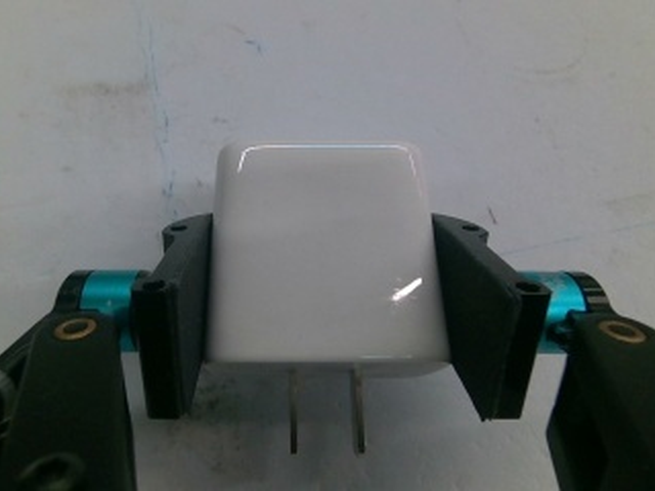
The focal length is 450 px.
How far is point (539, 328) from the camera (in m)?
0.063
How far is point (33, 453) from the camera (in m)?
0.045
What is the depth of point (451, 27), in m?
0.166
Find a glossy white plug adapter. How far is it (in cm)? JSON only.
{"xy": [324, 301], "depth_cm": 7.7}
